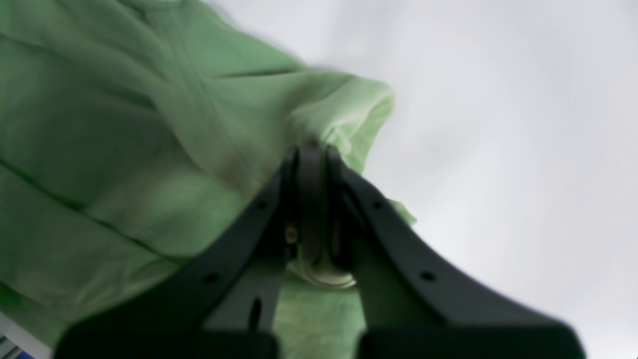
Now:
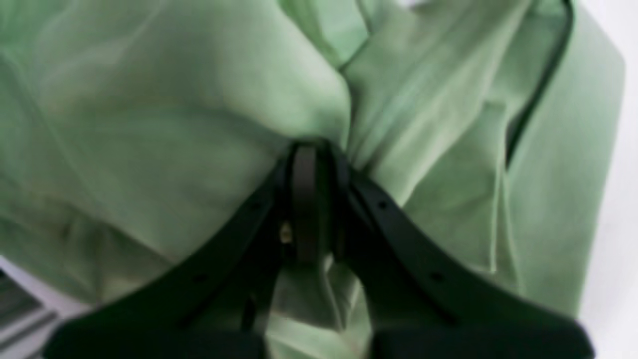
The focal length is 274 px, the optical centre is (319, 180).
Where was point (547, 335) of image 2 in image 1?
on the gripper
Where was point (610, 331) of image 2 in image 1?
out of view
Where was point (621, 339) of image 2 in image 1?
out of view
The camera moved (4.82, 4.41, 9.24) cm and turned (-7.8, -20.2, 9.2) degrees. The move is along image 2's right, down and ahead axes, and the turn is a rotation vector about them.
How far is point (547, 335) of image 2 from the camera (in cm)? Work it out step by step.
Same point in image 1: it moves with the camera, so can't triangulate
Estimated depth ≈ 3.9 cm
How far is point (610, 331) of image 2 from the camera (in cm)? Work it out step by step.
Same point in image 1: out of view, so can't triangulate
Estimated depth ≈ 12.2 cm
